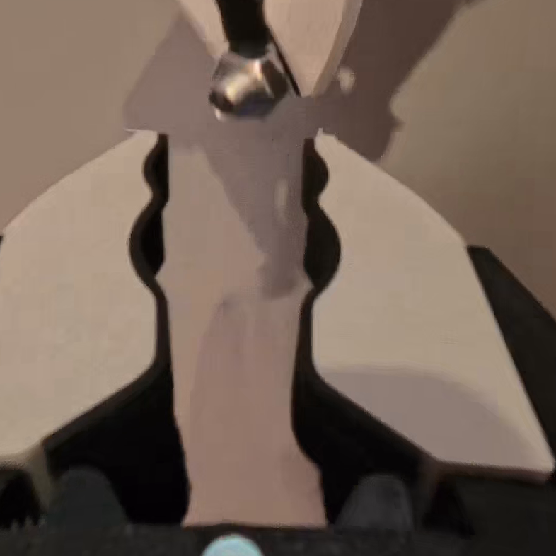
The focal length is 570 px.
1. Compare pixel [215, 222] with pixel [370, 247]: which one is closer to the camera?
pixel [370, 247]
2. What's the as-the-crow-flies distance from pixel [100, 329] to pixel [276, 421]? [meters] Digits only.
0.226
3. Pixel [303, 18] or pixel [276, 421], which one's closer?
pixel [303, 18]
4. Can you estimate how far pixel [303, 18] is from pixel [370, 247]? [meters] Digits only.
0.060
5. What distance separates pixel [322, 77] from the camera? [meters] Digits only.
0.131
